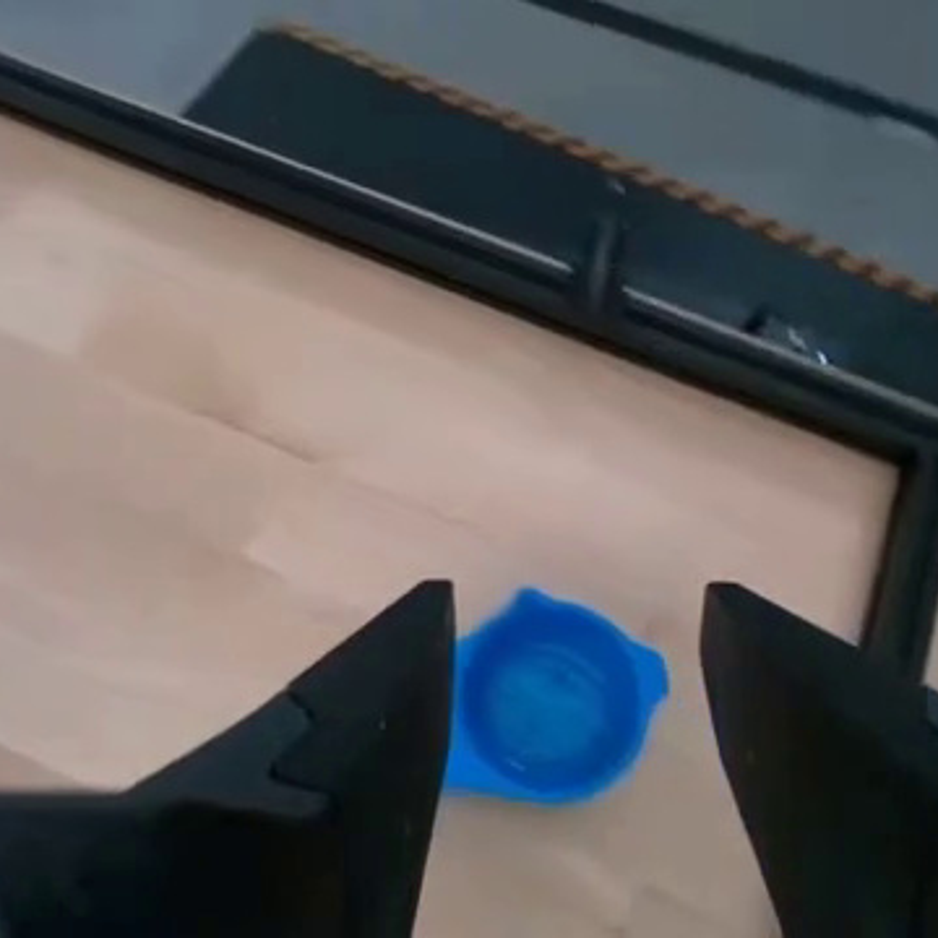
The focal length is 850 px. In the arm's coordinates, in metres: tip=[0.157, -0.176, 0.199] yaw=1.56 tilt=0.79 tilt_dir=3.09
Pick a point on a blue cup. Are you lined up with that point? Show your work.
Blue cup: pixel (553, 691)
Going straight down, the gripper lands at: (516, 756)
Gap right in the image ≈ 0.013 m
Gap up in the image ≈ 0.022 m
Image right, in the arm's axes = (cos(yaw), sin(yaw)) = (cos(1.56), sin(1.56)) = (0.011, 1.000)
Image up, in the arm's axes = (-sin(yaw), cos(yaw)) = (-1.000, 0.011)
Move = gap right × image right + gap up × image up = 0.013 × (0.011, 1.000) + 0.022 × (-1.000, 0.011) = (-0.022, 0.013) m
Target = tip + move = (0.157, -0.176) + (-0.022, 0.013) = (0.135, -0.163) m
Distance to move = √((-0.022)² + 0.013²) = 0.026 m
Lined up (within 0.02 m)? 0.026 ≥ 0.02, so no
